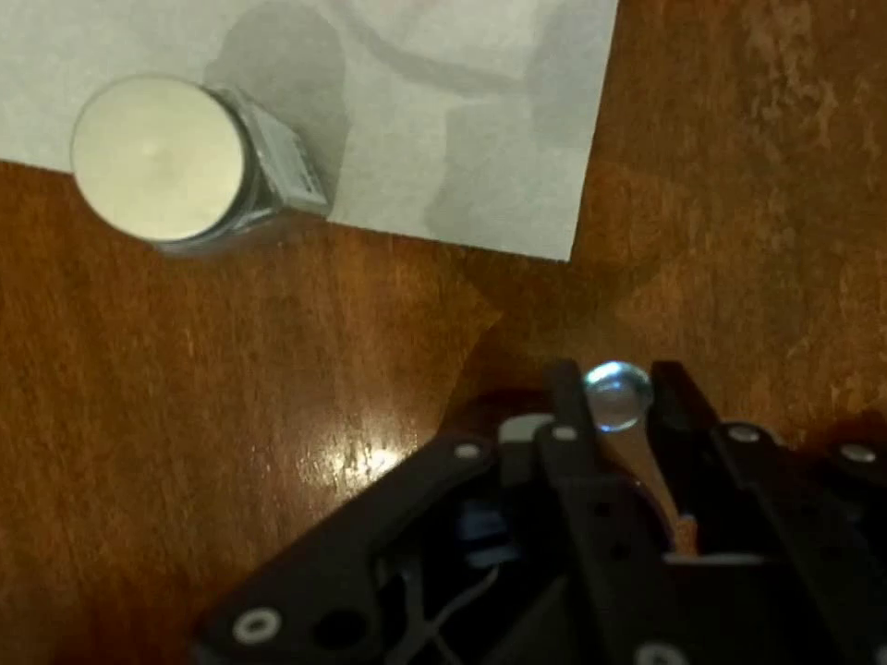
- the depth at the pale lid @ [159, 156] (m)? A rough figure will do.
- 0.17m from the camera.
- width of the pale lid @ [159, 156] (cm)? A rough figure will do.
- Looks like 4cm.
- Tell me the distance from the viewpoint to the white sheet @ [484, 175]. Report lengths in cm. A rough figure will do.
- Approximately 28cm.
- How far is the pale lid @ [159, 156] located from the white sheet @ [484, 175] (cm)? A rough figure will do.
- 14cm
